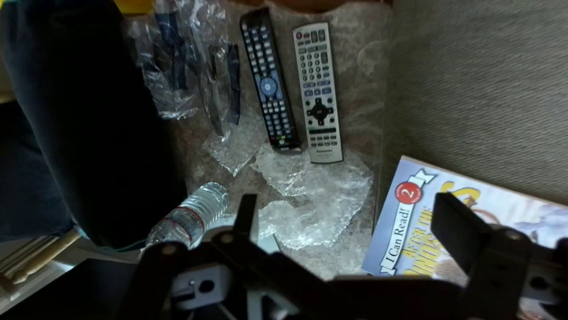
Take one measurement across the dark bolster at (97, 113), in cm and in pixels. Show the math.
Actual span ≈ 17.7 cm
Edge pixels: (37, 139), (150, 92)
Span in the image = √((150 − 37)² + (139 − 92)²) = 122 px
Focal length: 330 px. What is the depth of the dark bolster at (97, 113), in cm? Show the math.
Distance from the camera = focal length × actual span / span in the image = 330 × 17.7 / 122 = 47.9 cm
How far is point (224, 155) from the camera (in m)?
0.57
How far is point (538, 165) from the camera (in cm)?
28.5
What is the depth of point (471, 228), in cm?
12.7
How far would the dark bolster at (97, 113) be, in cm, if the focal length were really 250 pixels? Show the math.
Distance from the camera = focal length × actual span / span in the image = 250 × 17.7 / 122 = 36.3 cm
